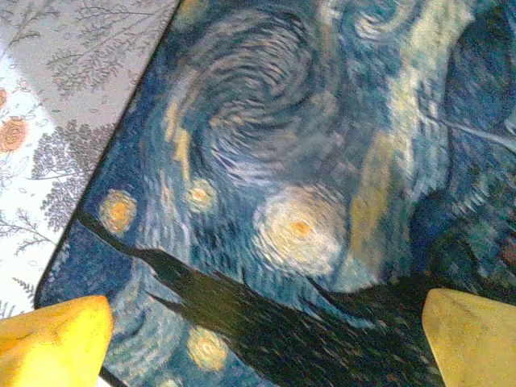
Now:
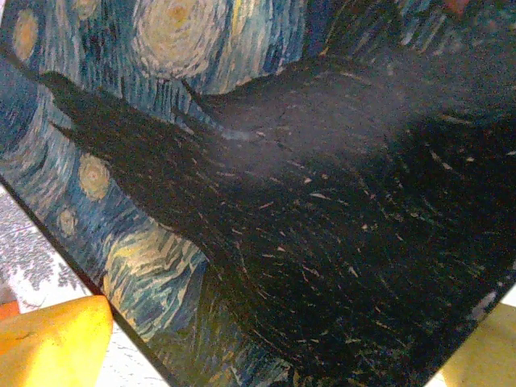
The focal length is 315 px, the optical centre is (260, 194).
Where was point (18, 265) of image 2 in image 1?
out of view
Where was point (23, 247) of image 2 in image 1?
out of view
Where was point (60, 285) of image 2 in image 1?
out of view
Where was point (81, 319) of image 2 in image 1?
on the gripper
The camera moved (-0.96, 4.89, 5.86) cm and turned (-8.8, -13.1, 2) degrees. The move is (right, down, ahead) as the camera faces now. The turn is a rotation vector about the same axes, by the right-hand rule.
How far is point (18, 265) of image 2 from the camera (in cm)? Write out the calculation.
In image 1: out of view, so can't triangulate
Depth by eye ≈ 29.3 cm
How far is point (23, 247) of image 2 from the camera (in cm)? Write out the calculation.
In image 1: out of view, so can't triangulate
Depth by eye ≈ 28.6 cm
